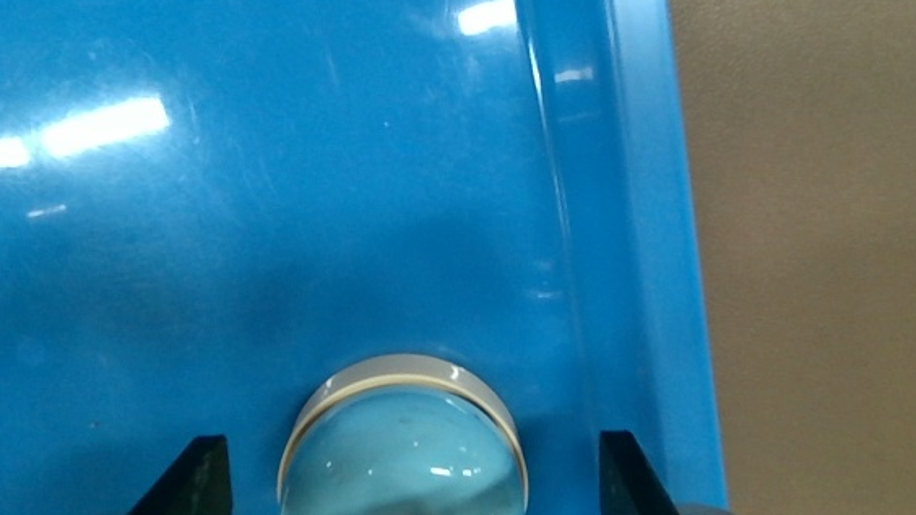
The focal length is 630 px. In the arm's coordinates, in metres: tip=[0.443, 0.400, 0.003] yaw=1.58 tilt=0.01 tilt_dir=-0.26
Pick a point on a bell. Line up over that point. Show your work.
Bell: at (405, 465)
Where the gripper would land: (413, 444)
Error right in the picture: about 0.000 m
Error up in the picture: about 0.008 m, after correcting for the viewing angle (in raw pixels, the point is below the landing spot)
Picture right, in the arm's axes = (cos(yaw), sin(yaw)) = (cos(1.58), sin(1.58)) = (-0.009, 1.000)
Picture up, in the arm's axes = (-sin(yaw), cos(yaw)) = (-1.000, -0.009)
Move = error right * picture right + error up * picture up = 0.000 * (-0.009, 1.000) + 0.008 * (-1.000, -0.009) = (-0.008, 0.000) m
Target = tip + move = (0.443, 0.400) + (-0.008, 0.000) = (0.435, 0.400) m
Length of the move = sqrt((-0.008)^2 + 0.000^2) = 0.008 m
Already lined up (within 0.02 m)? 0.008 < 0.02, so yes
